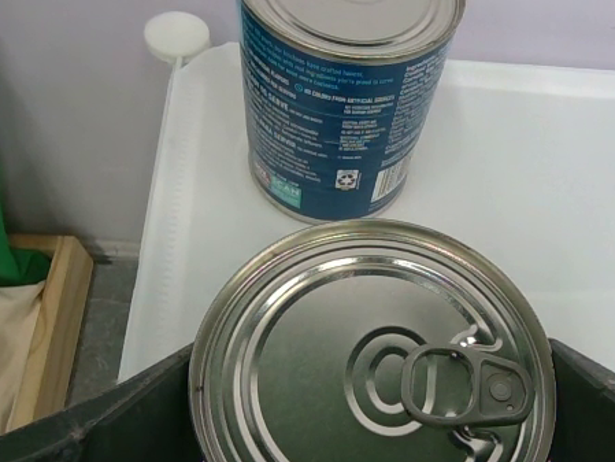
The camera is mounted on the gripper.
[request] Which side edge, right or left, could the wooden tray seen at (41, 395) reach with the shorter sideways trip?
[reply] left
[request] Which edge of the photo, right or left, is the wooden tray seen at (41, 395) farther from?
[reply] right
